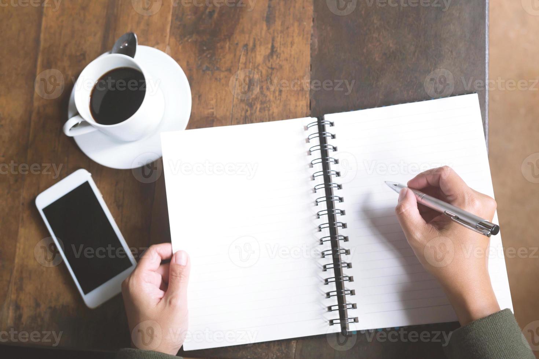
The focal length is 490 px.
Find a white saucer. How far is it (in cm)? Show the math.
Position in the image: (151, 141)
Opposite edges: (103, 165), (182, 70)
Size in the image = √((182 - 103)² + (165 - 70)²) = 124 px
True size ≈ 14.2 cm
Depth = focal length × true size / size in the image = 490 × 14.2 / 124 = 56.1 cm
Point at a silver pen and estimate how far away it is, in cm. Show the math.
Position in the image: (451, 211)
Opposite edges: (385, 181), (497, 232)
Size in the image = √((497 - 385)² + (232 - 181)²) = 123 px
True size ≈ 12.1 cm
Depth = focal length × true size / size in the image = 490 × 12.1 / 123 = 48.2 cm
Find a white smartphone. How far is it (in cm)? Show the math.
Position in the image: (86, 237)
Opposite edges: (62, 179), (112, 296)
Size in the image = √((112 - 62)² + (296 - 179)²) = 127 px
True size ≈ 14.7 cm
Depth = focal length × true size / size in the image = 490 × 14.7 / 127 = 56.7 cm
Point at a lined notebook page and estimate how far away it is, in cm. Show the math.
Position in the image: (376, 202)
Opposite edges: (395, 325), (415, 102)
Size in the image = √((415 - 395)² + (325 - 102)²) = 224 px
True size ≈ 24.7 cm
Depth = focal length × true size / size in the image = 490 × 24.7 / 224 = 54.0 cm
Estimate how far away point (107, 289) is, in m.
0.56
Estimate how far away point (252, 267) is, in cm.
53.4
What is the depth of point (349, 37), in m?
0.58
